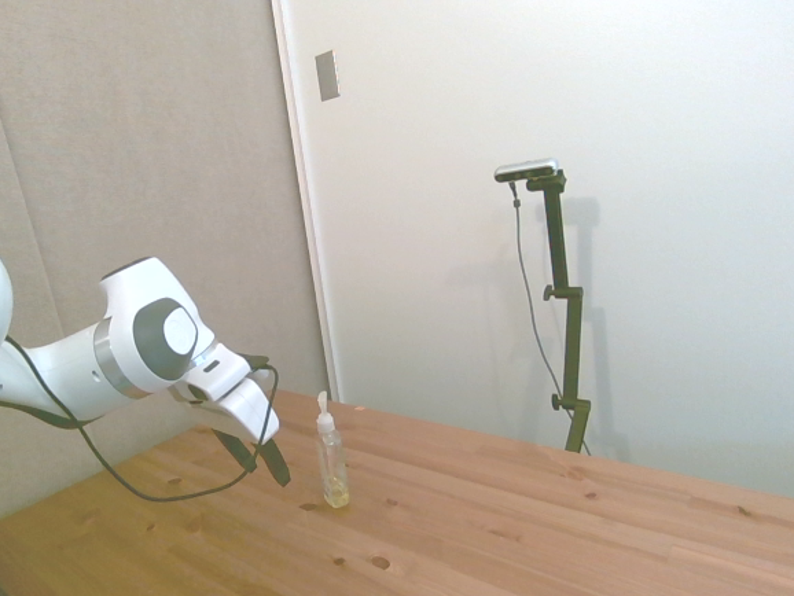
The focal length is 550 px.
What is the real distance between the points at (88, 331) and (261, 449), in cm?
25.7
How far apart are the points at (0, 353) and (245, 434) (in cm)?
28.2
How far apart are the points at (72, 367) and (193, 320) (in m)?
0.14
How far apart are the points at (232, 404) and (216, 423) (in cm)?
10.8
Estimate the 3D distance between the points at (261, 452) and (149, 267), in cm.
27.1
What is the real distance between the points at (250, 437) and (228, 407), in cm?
5.7
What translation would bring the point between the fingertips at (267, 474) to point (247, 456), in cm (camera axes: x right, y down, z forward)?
-3.2, -2.0, 2.4
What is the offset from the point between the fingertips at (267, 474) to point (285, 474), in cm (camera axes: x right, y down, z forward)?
3.1, -1.0, -3.9
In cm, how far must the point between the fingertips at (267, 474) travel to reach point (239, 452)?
5.3
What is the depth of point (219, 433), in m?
0.78
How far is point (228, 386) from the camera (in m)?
0.64
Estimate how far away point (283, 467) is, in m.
0.74
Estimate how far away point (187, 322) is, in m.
0.66
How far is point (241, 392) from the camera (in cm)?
65.6
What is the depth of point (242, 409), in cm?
64.8
